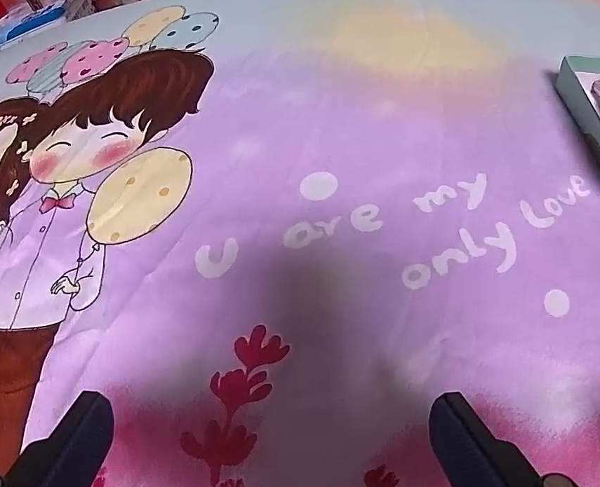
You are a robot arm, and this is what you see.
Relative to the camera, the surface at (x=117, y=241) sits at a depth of 0.216 m.
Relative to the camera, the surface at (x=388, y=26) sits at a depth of 0.300 m.
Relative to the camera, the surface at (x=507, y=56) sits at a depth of 0.275 m.
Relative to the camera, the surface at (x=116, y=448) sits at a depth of 0.159 m.
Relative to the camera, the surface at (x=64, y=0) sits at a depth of 0.435 m.
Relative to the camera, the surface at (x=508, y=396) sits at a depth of 0.155 m.
